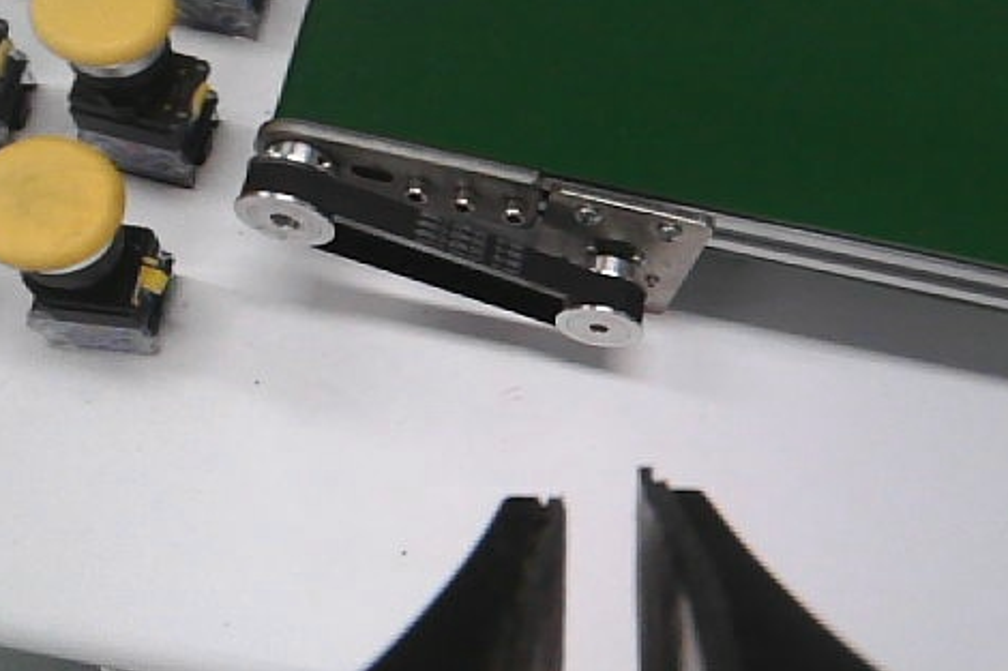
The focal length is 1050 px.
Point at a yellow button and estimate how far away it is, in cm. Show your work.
Position in the image: (46, 200)
Edges: (45, 138), (45, 271)
Span in the image = 271 - 138 = 133 px
True span: about 3.6 cm
Depth = focal length * true span / span in the image = 1050 * 3.6 / 133 = 28.4 cm
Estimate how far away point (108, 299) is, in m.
0.306
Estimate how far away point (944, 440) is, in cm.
36.4
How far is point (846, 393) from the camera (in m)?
0.365
